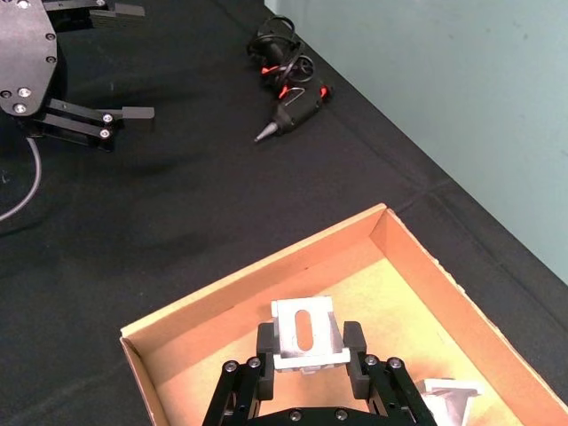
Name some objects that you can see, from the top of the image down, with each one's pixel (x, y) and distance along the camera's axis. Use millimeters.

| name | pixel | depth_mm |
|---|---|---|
| black electric screwdriver | [290, 73] | 357 |
| orange cardboard box | [376, 275] | 277 |

